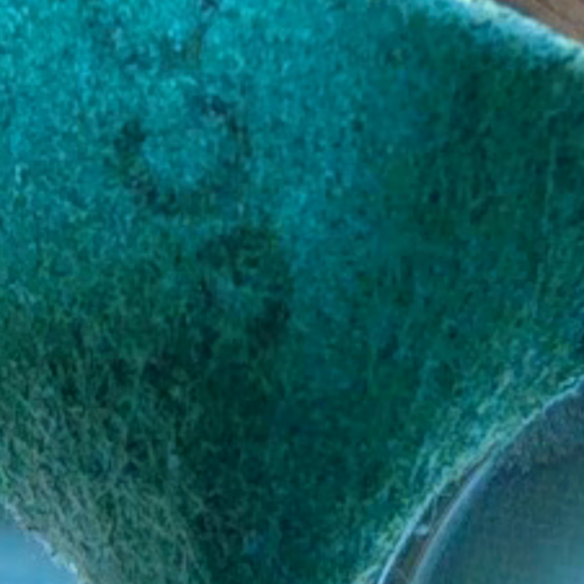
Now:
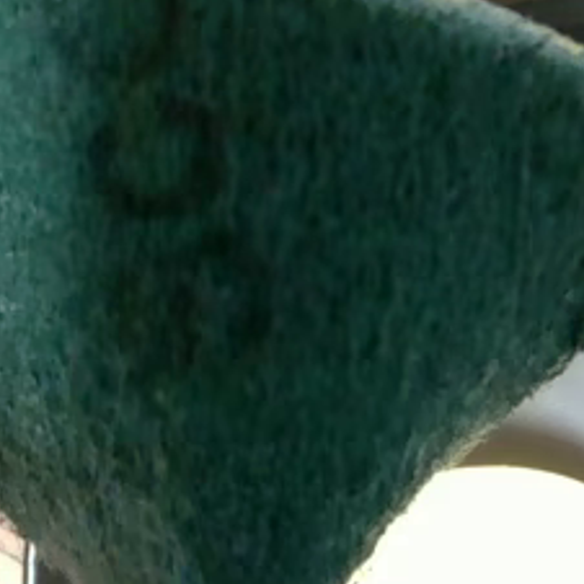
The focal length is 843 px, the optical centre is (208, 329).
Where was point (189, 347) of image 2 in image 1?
moved
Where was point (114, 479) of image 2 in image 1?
moved
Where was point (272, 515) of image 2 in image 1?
moved
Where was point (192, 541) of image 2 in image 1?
moved
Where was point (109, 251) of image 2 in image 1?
moved
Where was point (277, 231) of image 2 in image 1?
moved
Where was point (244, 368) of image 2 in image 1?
moved
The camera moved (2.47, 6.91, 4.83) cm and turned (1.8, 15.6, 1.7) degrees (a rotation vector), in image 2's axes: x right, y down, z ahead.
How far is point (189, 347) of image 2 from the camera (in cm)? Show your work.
Same point in image 1: it moved, so can't triangulate
Depth ~ 6.5 cm
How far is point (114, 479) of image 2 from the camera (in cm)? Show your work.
Same point in image 1: it moved, so can't triangulate
Depth ~ 6.8 cm
